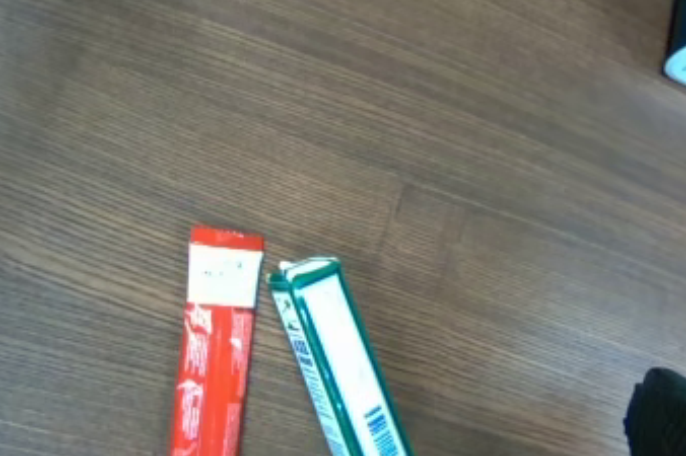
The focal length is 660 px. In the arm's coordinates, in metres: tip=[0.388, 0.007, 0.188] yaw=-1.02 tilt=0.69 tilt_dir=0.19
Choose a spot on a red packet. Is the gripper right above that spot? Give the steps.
Red packet: at (226, 252)
Where the gripper would land: (170, 329)
Error right in the image: about 0.023 m
Error up in the image: about 0.033 m
Image right, in the arm's axes = (cos(yaw), sin(yaw)) = (cos(-1.02), sin(-1.02)) = (0.523, -0.852)
Image up, in the arm's axes = (-sin(yaw), cos(yaw)) = (0.852, 0.523)
Move = error right * image right + error up * image up = 0.023 * (0.523, -0.852) + 0.033 * (0.852, 0.523) = (0.040, -0.002) m
Target = tip + move = (0.388, 0.007) + (0.040, -0.002) = (0.428, 0.005) m
Distance to move = sqrt(0.040^2 + (-0.002)^2) = 0.040 m
Lined up (within 0.02 m)? 0.040 >= 0.02, so no
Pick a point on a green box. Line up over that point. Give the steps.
Green box: at (370, 446)
Where the gripper would land: (170, 329)
Error right in the image: about 0.079 m
Error up in the image: about -0.045 m
Image right, in the arm's axes = (cos(yaw), sin(yaw)) = (cos(-1.02), sin(-1.02)) = (0.523, -0.852)
Image up, in the arm's axes = (-sin(yaw), cos(yaw)) = (0.852, 0.523)
Move = error right * image right + error up * image up = 0.079 * (0.523, -0.852) + (-0.045) * (0.852, 0.523) = (0.003, -0.091) m
Target = tip + move = (0.388, 0.007) + (0.003, -0.091) = (0.391, -0.084) m
Distance to move = sqrt(0.003^2 + (-0.091)^2) = 0.091 m
Lined up to begin with (within 0.02 m)? 0.091 >= 0.02, so no
